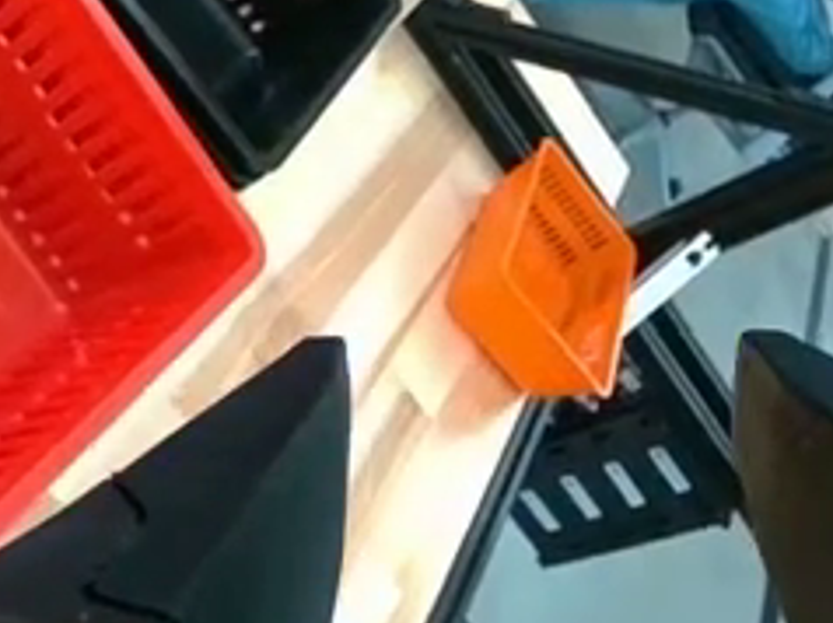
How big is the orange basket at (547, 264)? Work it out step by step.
Physical size: about 13.0 cm
Edges: (485, 207), (618, 355)
Size in pixels = sqrt((618 - 485)^2 + (355 - 207)^2) = 199 px
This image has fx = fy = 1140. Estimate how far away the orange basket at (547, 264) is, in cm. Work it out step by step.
Distance = focal length * physical size / size in pixels = 1140 * 13.0 / 199 = 74.5 cm
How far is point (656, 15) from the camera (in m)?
2.587
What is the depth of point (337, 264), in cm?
64.2
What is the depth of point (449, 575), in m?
0.614
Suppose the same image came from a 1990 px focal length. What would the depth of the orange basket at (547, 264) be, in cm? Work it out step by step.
Distance = focal length * physical size / size in pixels = 1990 * 13.0 / 199 = 130.0 cm
